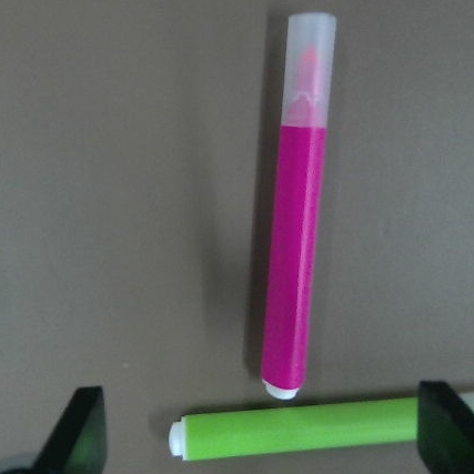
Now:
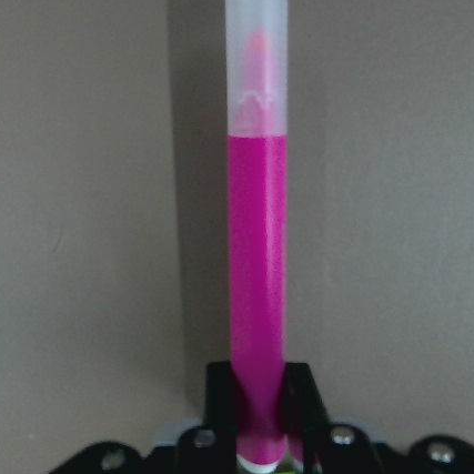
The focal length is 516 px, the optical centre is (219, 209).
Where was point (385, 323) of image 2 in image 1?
[428, 274]
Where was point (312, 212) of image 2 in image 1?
[368, 177]
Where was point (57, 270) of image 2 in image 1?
[153, 222]
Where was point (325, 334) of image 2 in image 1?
[377, 283]
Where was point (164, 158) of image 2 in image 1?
[246, 128]
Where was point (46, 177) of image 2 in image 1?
[148, 143]
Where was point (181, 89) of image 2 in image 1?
[262, 70]
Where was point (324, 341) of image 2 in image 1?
[376, 288]
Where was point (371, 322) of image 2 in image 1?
[416, 273]
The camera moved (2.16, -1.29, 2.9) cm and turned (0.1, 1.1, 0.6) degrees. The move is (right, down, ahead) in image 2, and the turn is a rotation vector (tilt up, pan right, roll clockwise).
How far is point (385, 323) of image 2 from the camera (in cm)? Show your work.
Match in image 1: (428, 274)
Lens distortion: small
With the camera's turn undone = (428, 274) rotated by (-0.1, -1.1, -0.6) degrees = (417, 272)
Disparity in y = 272 − 323 = -51 px
Pixels from centre = 272 − 209 = 63 px
Depth = (focal length × move down − pixels from centre × move ahead) / disparity = (516 × (-1.29) − 63 × 2.9) / (-51) = (-665.64 − 182.7) / (-51) = -848.34 / (-51) = 16.6 cm
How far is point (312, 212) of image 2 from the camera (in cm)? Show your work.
Match in image 1: (368, 177)
Lens distortion: small
With the camera's turn undone = (368, 177) rotated by (-0.1, -1.1, -0.6) degrees = (357, 177)
Disparity in x = 357 − 312 = 45 px
Pixels from centre = 357 − 219 = 138 px
Depth = (focal length × move right − pixels from centre × move ahead) / disparity = (516 × 2.16 − 138 × 2.9) / 45 = (1114.56 − 400.2) / 45 = 714.36 / 45 = 15.9 cm
